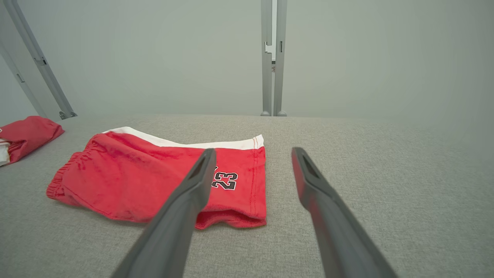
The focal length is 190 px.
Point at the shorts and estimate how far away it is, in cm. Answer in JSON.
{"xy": [154, 177], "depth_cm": 24.0}
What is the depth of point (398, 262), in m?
0.180
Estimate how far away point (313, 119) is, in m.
0.450
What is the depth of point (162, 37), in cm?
71.0
